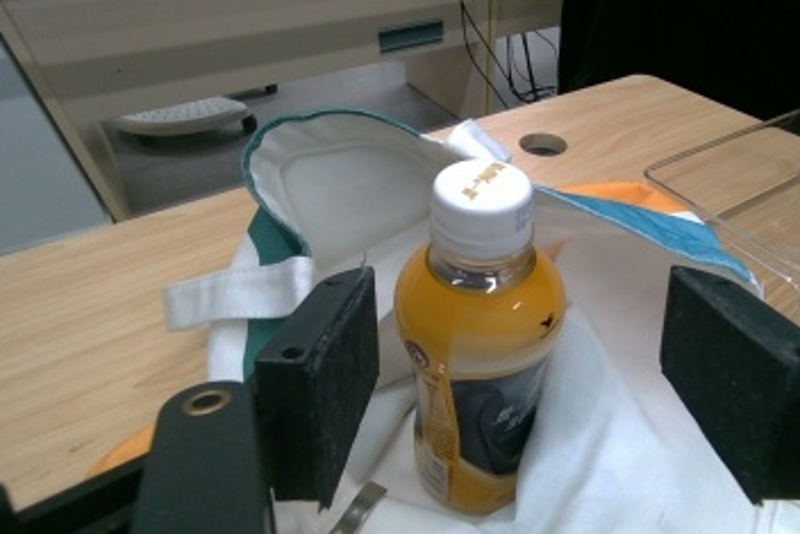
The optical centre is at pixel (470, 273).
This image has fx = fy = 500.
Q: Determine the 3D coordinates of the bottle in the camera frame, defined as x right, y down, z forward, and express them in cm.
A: (0.2, 0.7, 15.0)
